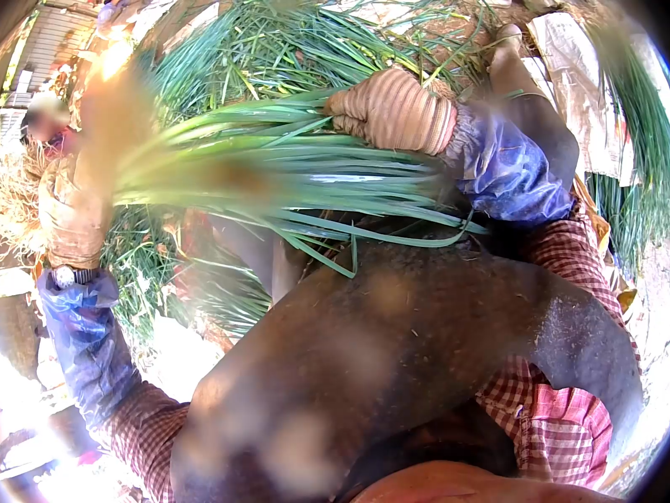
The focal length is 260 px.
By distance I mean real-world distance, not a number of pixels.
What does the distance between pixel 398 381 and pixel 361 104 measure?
238mm

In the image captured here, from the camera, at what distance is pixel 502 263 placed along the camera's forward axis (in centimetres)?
19.7

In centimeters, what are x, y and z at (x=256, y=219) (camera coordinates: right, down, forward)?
(-7.2, -3.0, 23.0)

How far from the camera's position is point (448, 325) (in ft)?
0.58

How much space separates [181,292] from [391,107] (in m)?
1.18

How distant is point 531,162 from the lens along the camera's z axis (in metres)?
0.21

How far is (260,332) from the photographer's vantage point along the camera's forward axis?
8.92 inches

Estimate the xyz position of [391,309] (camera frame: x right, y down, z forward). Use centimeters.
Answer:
(4.7, 4.7, 20.3)

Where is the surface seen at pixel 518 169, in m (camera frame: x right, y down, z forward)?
(0.191, -0.085, 0.206)

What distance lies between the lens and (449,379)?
14.6 centimetres

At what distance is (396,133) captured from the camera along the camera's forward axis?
0.757ft

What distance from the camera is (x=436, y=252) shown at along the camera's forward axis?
0.775ft

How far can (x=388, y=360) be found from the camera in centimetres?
17.1

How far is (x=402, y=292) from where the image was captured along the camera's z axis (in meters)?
0.21

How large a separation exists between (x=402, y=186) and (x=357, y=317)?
0.615 feet
